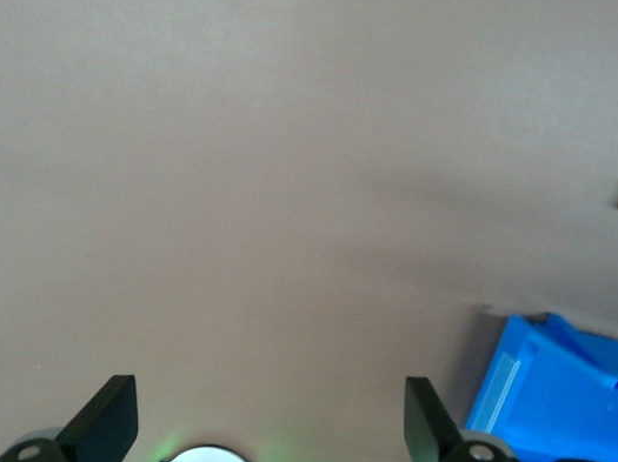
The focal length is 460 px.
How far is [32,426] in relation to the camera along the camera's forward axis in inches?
26.94

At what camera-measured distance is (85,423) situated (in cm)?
11.7

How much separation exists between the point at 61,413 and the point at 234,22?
0.611 metres

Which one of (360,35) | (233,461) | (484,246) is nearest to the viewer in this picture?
(360,35)

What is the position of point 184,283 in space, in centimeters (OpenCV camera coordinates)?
(-16.8, 7.2, 61.2)

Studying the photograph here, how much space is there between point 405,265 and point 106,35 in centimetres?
45.9

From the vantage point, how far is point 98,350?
64.5cm

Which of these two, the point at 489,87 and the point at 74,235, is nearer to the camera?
the point at 489,87

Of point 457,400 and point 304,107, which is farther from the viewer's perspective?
point 457,400

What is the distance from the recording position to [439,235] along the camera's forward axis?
0.582 m

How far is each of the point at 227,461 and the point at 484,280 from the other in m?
0.460

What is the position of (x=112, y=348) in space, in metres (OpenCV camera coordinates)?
(-0.281, 0.168, 0.643)

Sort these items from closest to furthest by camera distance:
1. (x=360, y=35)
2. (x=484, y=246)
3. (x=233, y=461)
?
(x=360, y=35), (x=484, y=246), (x=233, y=461)

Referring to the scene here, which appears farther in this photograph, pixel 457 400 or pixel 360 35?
pixel 457 400

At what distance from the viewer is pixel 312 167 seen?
1.853ft

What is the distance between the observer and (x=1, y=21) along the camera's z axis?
20.85 inches

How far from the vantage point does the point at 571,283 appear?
59.3cm

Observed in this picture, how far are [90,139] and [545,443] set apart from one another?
29.98 inches

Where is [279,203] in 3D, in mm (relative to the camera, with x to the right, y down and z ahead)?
(-37, -34, 578)

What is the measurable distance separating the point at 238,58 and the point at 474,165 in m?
0.311

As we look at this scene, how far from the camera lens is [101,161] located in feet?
1.872

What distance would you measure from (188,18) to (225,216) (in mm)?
238

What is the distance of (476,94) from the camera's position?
537 millimetres
